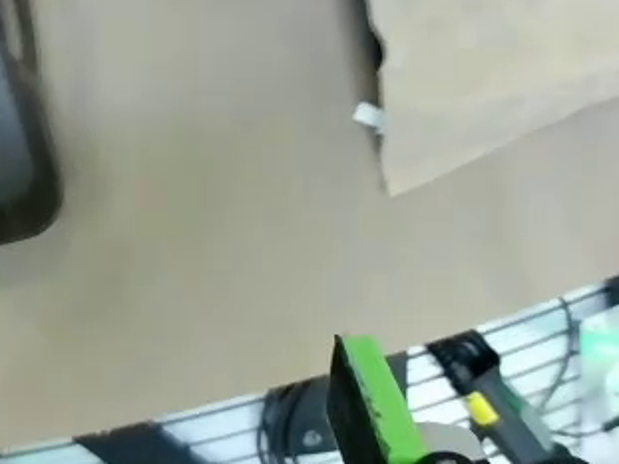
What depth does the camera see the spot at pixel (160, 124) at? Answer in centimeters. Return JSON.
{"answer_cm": 42.8}
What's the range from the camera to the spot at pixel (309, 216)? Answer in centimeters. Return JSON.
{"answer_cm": 46.2}
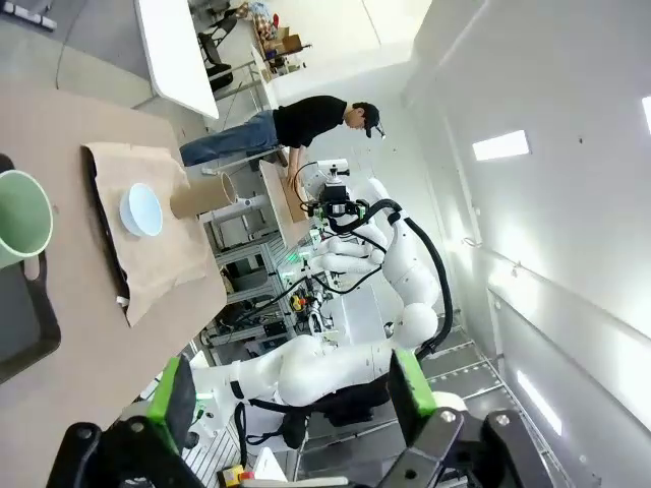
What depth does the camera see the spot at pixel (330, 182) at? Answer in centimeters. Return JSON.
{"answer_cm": 96.8}
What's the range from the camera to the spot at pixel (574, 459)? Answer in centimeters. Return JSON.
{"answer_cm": 225.4}
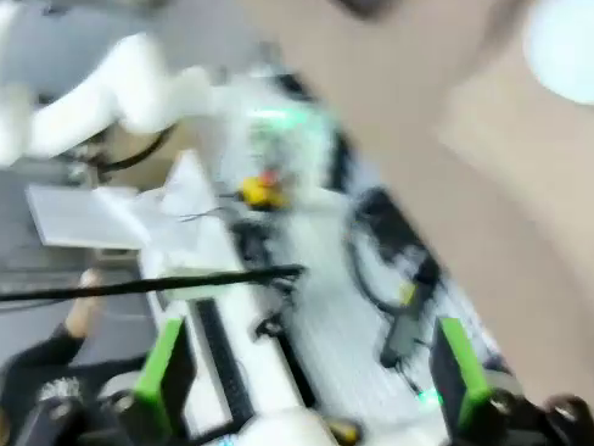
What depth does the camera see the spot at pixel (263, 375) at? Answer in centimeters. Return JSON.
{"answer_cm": 103.3}
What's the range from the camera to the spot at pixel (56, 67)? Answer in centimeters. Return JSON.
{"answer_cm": 378.1}
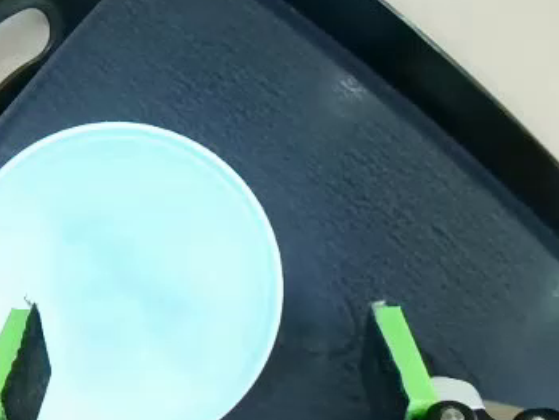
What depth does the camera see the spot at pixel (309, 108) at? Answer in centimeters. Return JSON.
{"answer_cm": 26.7}
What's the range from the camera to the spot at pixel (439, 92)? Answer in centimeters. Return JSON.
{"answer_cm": 27.2}
